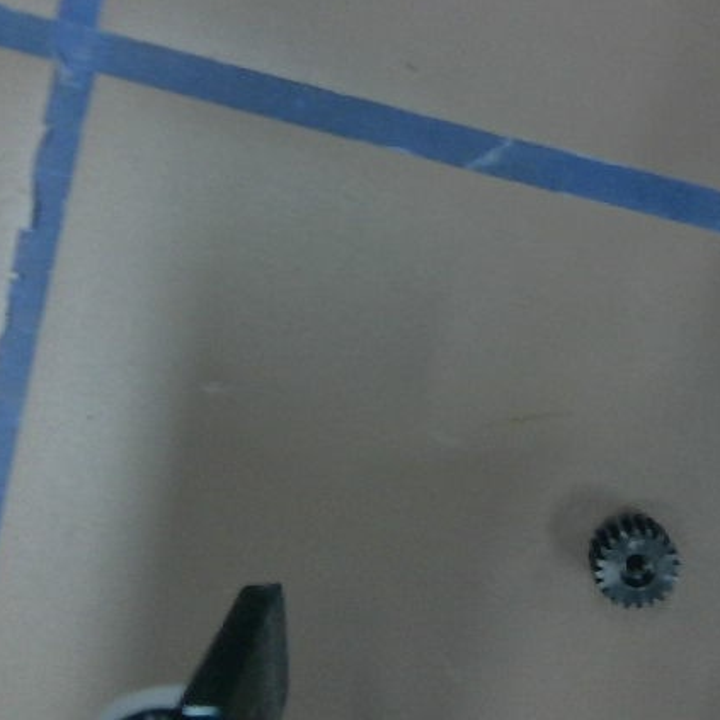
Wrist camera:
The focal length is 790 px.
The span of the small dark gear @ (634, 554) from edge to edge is 2.1 cm.
